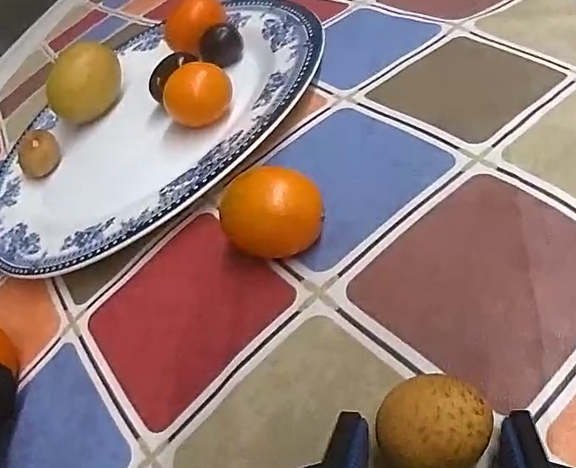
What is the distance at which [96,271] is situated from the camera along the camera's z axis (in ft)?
0.683

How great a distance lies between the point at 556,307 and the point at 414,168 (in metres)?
0.075

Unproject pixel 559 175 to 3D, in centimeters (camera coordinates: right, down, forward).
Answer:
(9.2, -2.2, 15.6)

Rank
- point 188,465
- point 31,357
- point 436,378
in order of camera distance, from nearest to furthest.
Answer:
1. point 436,378
2. point 188,465
3. point 31,357

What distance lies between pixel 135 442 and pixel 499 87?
194mm

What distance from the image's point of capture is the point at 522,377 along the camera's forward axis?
0.390 feet

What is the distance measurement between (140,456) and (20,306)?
114mm

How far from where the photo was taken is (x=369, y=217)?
0.172 m

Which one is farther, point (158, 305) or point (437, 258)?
point (158, 305)

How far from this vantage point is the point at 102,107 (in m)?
0.290

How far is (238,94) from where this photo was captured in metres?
0.250

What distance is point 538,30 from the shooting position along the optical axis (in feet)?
0.715

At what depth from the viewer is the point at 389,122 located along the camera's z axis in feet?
0.663

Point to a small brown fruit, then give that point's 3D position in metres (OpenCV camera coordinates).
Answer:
(436, 427), at (0.031, 0.042, 0.100)

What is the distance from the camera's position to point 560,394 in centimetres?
11.2

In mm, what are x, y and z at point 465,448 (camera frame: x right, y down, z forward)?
(37, 47, 99)

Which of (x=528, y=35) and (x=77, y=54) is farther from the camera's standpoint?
(x=77, y=54)

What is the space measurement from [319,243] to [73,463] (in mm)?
117
